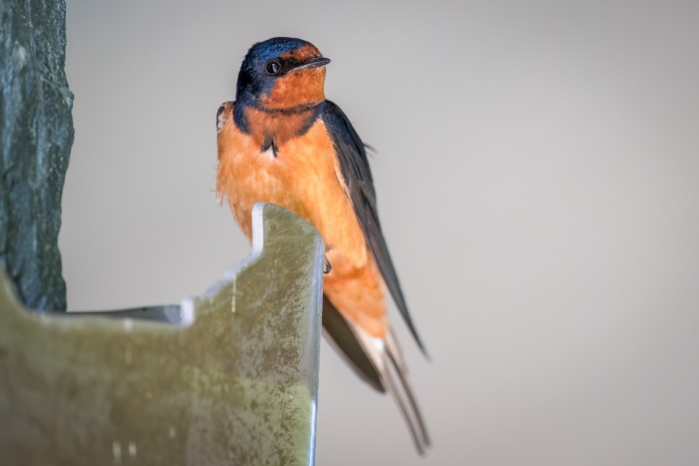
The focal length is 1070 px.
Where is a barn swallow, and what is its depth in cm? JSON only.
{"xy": [319, 193], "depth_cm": 37.4}
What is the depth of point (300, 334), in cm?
30.0
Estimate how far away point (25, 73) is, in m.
0.288
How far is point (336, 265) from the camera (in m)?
0.404
